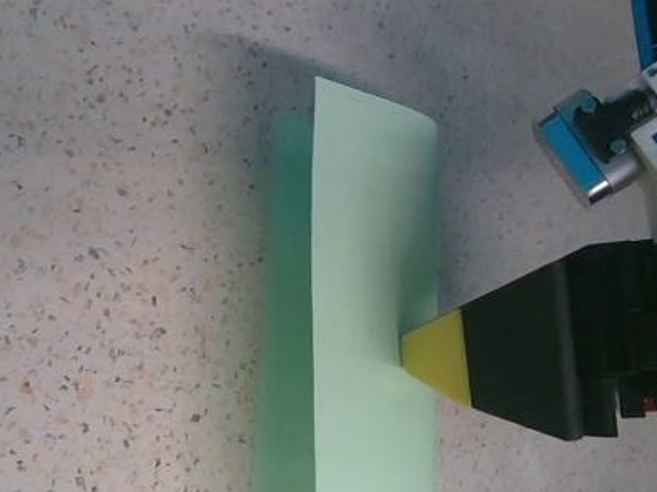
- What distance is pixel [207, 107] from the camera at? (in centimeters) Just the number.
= 27
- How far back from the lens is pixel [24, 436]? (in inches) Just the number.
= 8
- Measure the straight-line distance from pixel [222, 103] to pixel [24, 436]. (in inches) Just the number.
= 6
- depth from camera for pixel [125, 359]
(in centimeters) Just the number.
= 23
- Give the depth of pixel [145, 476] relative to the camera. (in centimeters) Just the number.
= 22
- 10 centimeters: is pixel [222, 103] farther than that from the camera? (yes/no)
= yes
